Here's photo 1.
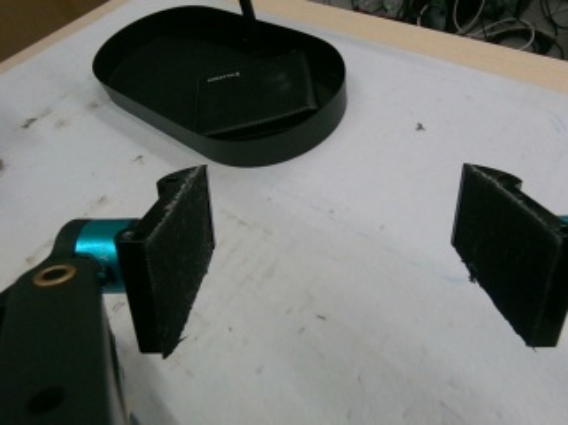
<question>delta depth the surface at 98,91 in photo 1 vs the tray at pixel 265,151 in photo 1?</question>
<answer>13.5 cm</answer>
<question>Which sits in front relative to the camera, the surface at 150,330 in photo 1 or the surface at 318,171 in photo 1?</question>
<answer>the surface at 150,330 in photo 1</answer>
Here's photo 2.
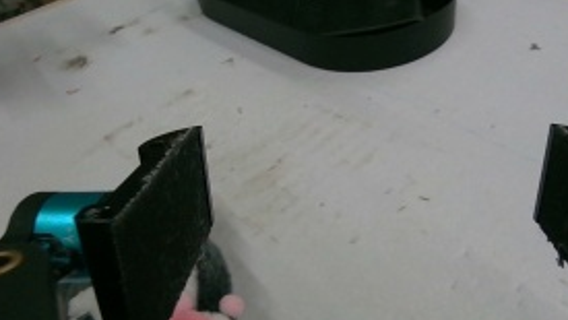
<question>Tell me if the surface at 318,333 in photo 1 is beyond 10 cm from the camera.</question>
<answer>yes</answer>
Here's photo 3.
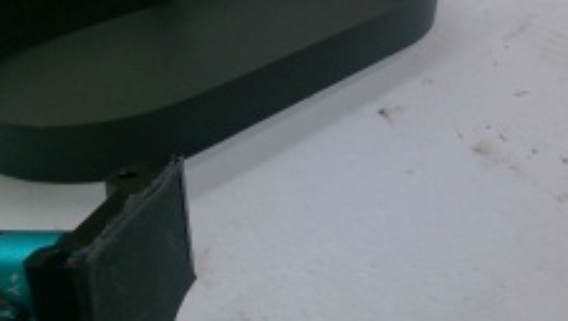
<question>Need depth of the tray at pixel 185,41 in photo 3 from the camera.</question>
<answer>32.2 cm</answer>
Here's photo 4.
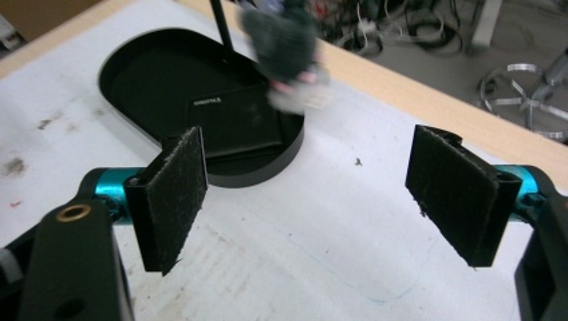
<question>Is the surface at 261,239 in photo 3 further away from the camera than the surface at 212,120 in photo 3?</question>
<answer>no</answer>
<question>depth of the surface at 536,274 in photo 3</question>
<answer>19.5 cm</answer>
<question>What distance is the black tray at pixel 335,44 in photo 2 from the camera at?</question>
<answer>33.1 cm</answer>
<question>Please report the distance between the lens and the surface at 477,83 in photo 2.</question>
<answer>30.0 cm</answer>
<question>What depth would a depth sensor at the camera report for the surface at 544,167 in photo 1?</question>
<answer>26.1 cm</answer>
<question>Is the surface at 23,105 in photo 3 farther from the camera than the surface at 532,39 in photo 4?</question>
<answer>no</answer>
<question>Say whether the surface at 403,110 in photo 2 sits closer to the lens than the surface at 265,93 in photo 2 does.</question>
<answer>yes</answer>
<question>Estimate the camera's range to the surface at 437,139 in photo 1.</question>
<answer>29.7 cm</answer>
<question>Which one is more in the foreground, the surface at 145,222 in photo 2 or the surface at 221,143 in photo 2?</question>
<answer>the surface at 145,222 in photo 2</answer>
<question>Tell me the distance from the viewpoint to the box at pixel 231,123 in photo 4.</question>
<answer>33.1 cm</answer>
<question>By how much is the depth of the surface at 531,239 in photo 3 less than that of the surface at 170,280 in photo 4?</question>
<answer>5.6 cm</answer>
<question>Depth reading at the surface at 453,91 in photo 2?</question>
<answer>29.9 cm</answer>
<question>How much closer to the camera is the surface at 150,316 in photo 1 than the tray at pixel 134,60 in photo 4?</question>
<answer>34.5 cm</answer>
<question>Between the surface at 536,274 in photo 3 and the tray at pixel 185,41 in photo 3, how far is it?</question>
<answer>22.5 cm</answer>
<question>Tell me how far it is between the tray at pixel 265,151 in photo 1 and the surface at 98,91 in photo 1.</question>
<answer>25.0 cm</answer>
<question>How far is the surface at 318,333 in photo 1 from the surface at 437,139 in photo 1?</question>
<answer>17.9 cm</answer>
